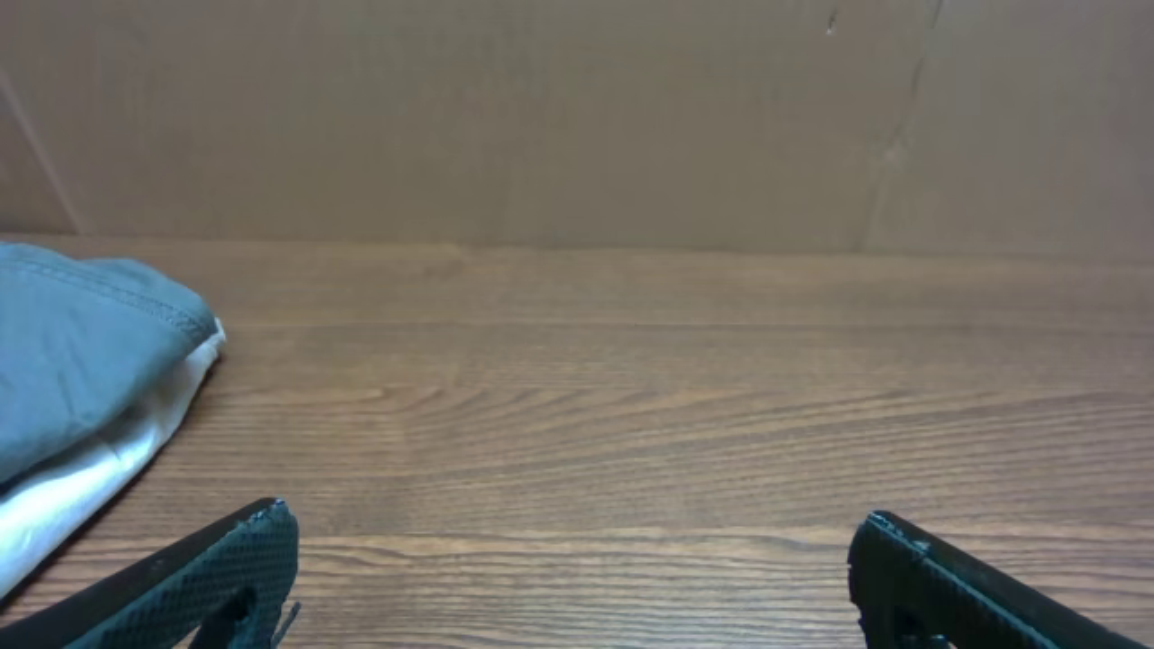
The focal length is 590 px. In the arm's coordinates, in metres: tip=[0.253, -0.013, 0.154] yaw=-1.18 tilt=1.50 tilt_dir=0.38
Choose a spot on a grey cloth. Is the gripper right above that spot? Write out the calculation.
Grey cloth: pixel (101, 323)
Spot straight below the gripper: below the image
Error right in the image ≈ -0.239 m
Error up in the image ≈ 0.192 m
Image right, in the arm's axes = (cos(yaw), sin(yaw)) = (cos(-1.18), sin(-1.18)) = (0.381, -0.925)
Image up, in the arm's axes = (-sin(yaw), cos(yaw)) = (0.925, 0.381)
Move = error right × image right + error up × image up = -0.239 × (0.381, -0.925) + 0.192 × (0.925, 0.381) = (0.087, 0.294) m
New position = tip + move = (0.253, -0.013) + (0.087, 0.294) = (0.340, 0.281) m
Distance to move = √(0.087² + 0.294²) = 0.307 m
Lined up (within 0.02 m)? 0.307 ≥ 0.02, so no
